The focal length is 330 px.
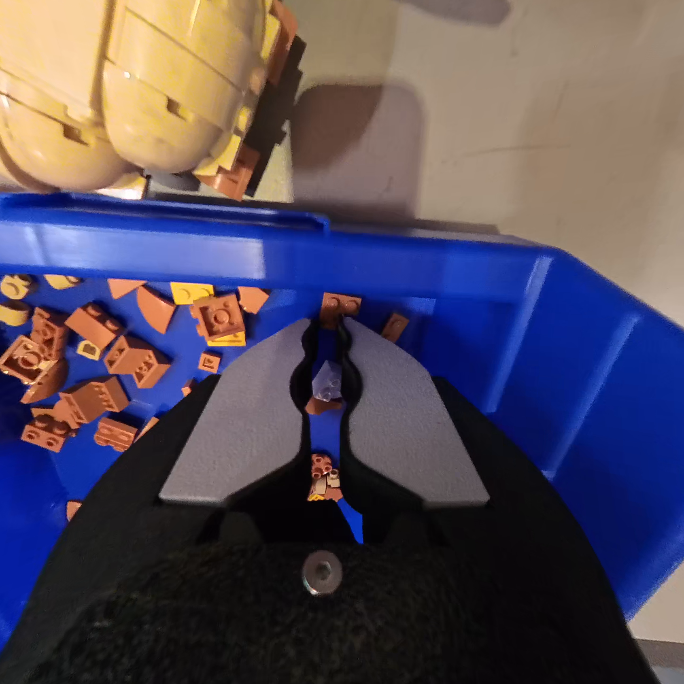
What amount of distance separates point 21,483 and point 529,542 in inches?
8.04

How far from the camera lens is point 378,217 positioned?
13.1cm

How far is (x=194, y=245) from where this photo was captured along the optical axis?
0.263 ft

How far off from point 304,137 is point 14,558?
223mm

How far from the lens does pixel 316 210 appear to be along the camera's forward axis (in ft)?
0.418

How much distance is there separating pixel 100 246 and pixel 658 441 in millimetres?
127

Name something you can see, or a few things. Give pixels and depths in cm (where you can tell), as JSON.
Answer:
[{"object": "small brown two-stud brick", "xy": [340, 305], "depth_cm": 13.6}, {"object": "large tan brick-built model", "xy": [107, 66], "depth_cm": 5.5}, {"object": "blue bin", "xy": [359, 255], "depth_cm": 8.6}, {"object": "clear brick", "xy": [328, 381]}]

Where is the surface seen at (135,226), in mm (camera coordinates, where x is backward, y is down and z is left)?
(-78, -28, 50)

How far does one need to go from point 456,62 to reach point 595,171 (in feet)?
0.222

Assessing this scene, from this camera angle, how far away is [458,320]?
12.5cm

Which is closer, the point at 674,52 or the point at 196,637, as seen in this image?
the point at 196,637

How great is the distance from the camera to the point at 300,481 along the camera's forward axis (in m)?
0.071

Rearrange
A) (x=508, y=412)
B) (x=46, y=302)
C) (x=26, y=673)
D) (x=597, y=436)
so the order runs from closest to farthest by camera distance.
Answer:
(x=26, y=673) < (x=597, y=436) < (x=508, y=412) < (x=46, y=302)

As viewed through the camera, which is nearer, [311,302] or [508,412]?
[508,412]

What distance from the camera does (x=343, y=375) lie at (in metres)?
0.101

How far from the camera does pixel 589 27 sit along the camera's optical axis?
11.2cm

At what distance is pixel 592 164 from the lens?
0.428ft

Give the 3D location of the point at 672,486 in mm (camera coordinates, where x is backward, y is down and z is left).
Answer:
(-62, 27, -60)
